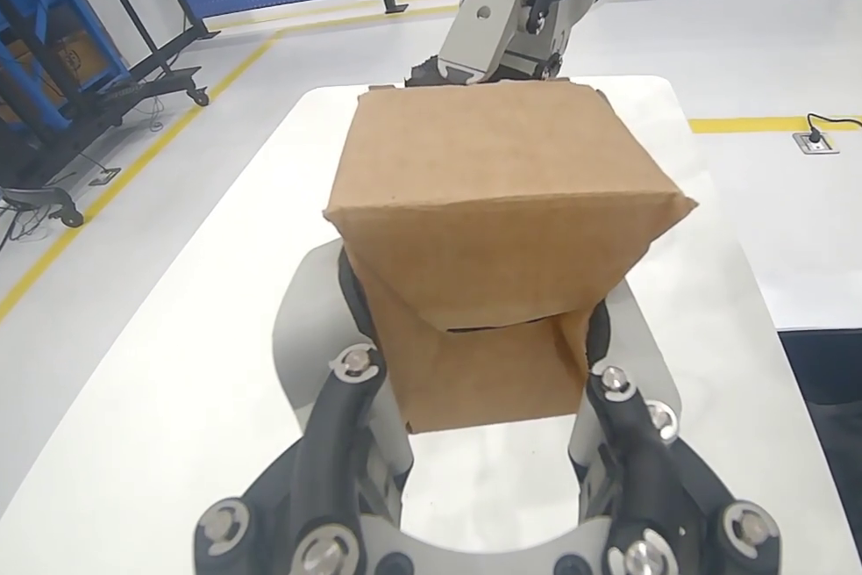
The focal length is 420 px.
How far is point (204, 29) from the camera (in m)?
3.085
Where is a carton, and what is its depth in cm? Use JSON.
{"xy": [495, 177], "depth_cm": 8.9}
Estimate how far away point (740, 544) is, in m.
0.066
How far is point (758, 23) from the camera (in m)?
2.098
